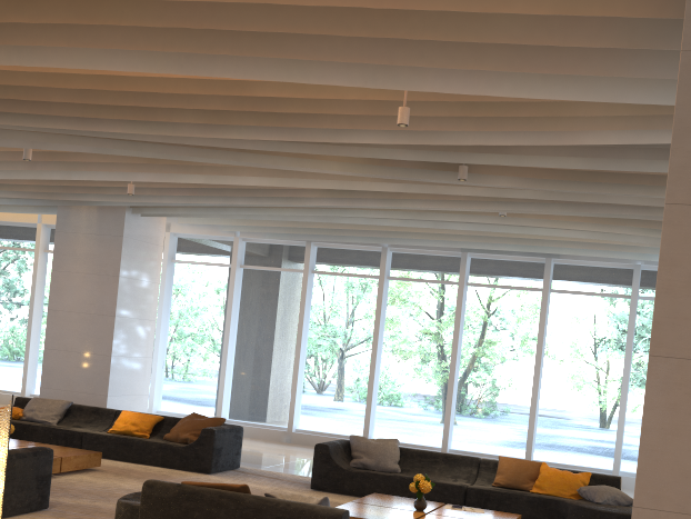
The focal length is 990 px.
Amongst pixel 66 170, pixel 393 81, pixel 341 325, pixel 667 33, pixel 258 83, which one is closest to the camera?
pixel 667 33

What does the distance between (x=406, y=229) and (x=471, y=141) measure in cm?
759

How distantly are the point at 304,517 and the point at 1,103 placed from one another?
190 inches

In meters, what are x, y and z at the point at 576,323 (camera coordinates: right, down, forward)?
(3.70, 1.03, 15.73)

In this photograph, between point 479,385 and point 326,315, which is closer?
point 479,385

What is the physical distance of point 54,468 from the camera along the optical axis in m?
10.8

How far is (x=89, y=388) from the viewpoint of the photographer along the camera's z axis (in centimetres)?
1545

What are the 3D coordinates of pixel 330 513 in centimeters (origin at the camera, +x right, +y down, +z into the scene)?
(-11, 185, 704)

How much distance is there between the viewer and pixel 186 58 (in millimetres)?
6868

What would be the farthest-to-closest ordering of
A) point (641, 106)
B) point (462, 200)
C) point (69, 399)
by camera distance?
point (69, 399) → point (462, 200) → point (641, 106)

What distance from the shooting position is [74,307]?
15.7 meters

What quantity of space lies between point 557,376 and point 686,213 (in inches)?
474

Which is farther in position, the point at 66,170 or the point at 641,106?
the point at 66,170

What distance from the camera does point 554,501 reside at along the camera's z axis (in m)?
10.7

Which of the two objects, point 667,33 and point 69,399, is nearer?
point 667,33

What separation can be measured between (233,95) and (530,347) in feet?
29.4

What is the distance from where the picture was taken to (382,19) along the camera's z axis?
614 centimetres

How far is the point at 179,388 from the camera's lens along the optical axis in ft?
58.7

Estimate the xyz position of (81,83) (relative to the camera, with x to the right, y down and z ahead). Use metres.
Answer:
(-2.26, -1.49, 8.70)

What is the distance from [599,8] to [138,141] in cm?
557

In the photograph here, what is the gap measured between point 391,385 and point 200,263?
4189mm

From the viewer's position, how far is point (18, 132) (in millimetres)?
10100

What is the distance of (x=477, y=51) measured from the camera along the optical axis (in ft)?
20.7
